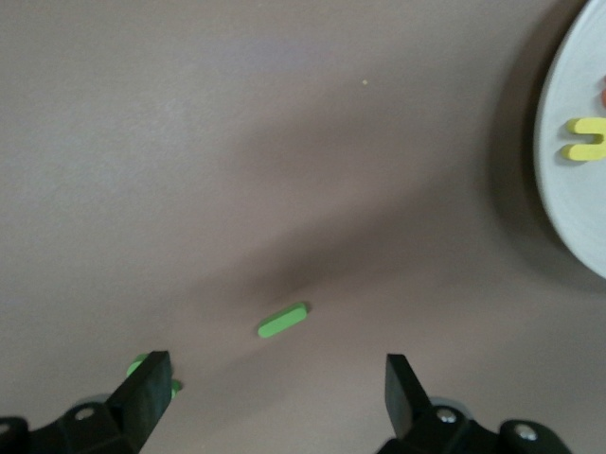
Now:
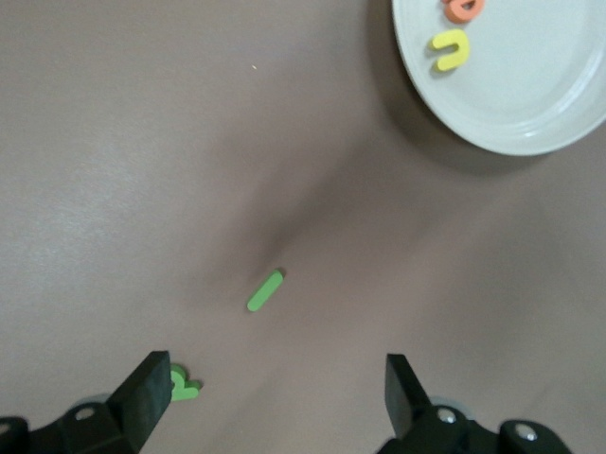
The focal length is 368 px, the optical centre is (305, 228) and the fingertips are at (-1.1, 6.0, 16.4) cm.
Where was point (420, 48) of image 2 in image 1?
[557, 126]
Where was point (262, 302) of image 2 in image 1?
[276, 331]
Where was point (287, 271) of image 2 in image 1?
[313, 308]
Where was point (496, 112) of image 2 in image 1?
out of view
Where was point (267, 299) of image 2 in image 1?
[283, 329]
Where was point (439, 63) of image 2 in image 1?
[571, 150]
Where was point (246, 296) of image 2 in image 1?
[259, 320]
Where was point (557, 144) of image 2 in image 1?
out of view
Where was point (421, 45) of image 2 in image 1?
[559, 123]
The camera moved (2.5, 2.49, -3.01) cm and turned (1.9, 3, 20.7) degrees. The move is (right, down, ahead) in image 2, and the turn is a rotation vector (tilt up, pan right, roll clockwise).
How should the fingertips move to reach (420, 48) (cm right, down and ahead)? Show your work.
Same point in image 1: (557, 126)
Lens distortion: small
Without the rotation = (557, 126) rotated by (-1.9, -3, -20.7) degrees = (480, 66)
Shift in x = 480 - 420 = 60 px
Pixels from centre = 480 - 305 = 175 px
Depth = (focal length * move right - pixels from centre * move ahead) / shift = (368 * 2.5 - 175 * (-3.01)) / 60 = (920 - (-526.75)) / 60 = 1446.75 / 60 = 24.1 cm
Right of the camera ~ 7.7 cm
Down from the camera ~ -12.0 cm
From the fingertips = (right, down, depth) - fingertips = (7.7, -12.0, 24.1) - (-1.1, 6.0, 16.4) = (8.8, -18.0, 7.7) cm
Is that point where the fingertips would close? no
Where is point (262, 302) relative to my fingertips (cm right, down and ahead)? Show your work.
Same point in image 1: (276, 331)
Lens distortion: small
Without the rotation = (276, 331) rotated by (-1.9, -3, -20.7) degrees = (298, 351)
Shift in y = 351 - 302 = 49 px
Pixels from centre = 351 - 228 = 123 px
Depth = (focal length * move down - pixels from centre * move ahead) / shift = (368 * 2.49 - 123 * (-3.01)) / 49 = (916.32 - (-370.23)) / 49 = 1286.55 / 49 = 26.3 cm
Right of the camera = (x - centre x) * depth / focal length = (262 - 305) * 26.3 / 368 = -3.1 cm
Down from the camera = (y - centre y) * depth / focal length = (302 - 228) * 26.3 / 368 = 5.3 cm
From the fingertips = (right, down, depth) - fingertips = (-3.1, 5.3, 26.3) - (-1.1, 6.0, 16.4) = (-2.0, -0.7, 9.9) cm
Is that point where the fingertips would close? no
